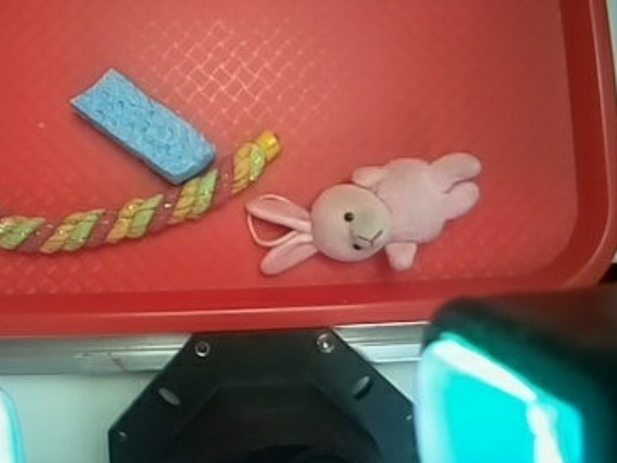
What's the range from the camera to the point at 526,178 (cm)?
30.2 cm
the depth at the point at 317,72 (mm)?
285 mm
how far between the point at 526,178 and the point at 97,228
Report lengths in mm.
218 mm
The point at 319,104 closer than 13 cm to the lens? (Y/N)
N
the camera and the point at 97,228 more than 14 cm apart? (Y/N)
Y
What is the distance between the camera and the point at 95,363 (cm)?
27.1 cm
